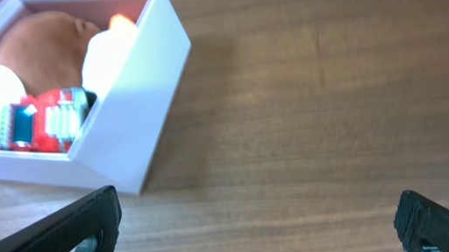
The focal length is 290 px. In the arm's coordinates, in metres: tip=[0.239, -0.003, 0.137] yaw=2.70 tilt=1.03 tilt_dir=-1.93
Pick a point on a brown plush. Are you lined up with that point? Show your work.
Brown plush: pixel (44, 45)
Spot straight below the gripper: (290, 250)
Offset right in the picture ≈ -0.233 m
Offset up in the picture ≈ 0.176 m
Picture right, in the arm's axes = (cos(yaw), sin(yaw)) = (cos(2.70), sin(2.70)) = (-0.904, 0.427)
Picture up, in the arm's axes = (-sin(yaw), cos(yaw)) = (-0.427, -0.904)
Move = offset right × picture right + offset up × picture up = -0.233 × (-0.904, 0.427) + 0.176 × (-0.427, -0.904) = (0.135, -0.259) m
New position = tip + move = (0.239, -0.003) + (0.135, -0.259) = (0.374, -0.262) m
Length of the move = √(0.135² + (-0.259)²) = 0.292 m
Lined up (within 0.02 m)? 0.292 ≥ 0.02, so no
